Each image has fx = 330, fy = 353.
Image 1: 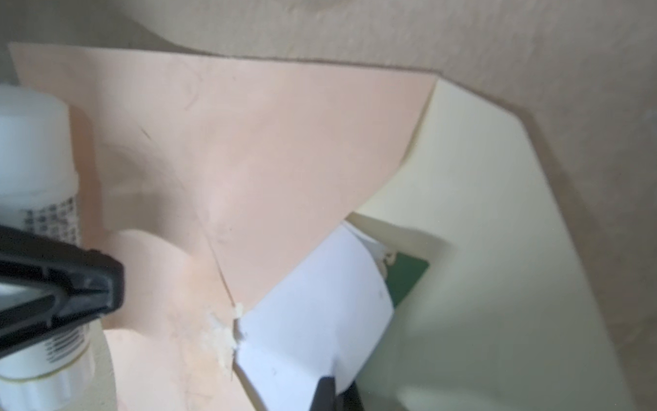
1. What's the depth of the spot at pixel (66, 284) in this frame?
8.8 cm.
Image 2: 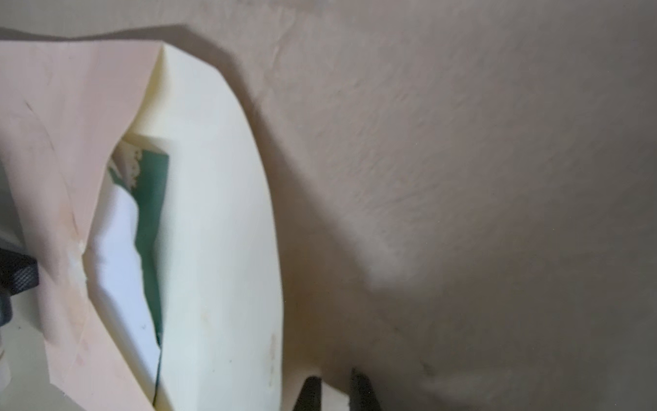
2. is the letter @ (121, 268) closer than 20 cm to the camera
Yes.
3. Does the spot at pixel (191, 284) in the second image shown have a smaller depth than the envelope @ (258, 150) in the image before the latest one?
No.
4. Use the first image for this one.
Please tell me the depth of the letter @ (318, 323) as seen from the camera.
9.2 cm.
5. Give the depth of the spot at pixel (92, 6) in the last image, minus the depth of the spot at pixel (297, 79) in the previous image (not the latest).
2.8 cm.
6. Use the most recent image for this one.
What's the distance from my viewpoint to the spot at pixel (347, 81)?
8.0 cm.
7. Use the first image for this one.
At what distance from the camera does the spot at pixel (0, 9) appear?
12.6 cm.
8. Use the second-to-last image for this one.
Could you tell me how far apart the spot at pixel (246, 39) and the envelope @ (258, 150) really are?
2.6 cm.
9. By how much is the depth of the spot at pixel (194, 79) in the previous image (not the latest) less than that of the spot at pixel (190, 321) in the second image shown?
2.2 cm.
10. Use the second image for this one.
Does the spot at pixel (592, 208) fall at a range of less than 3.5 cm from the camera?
No.
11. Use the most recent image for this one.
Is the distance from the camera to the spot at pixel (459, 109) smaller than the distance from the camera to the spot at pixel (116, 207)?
Yes.
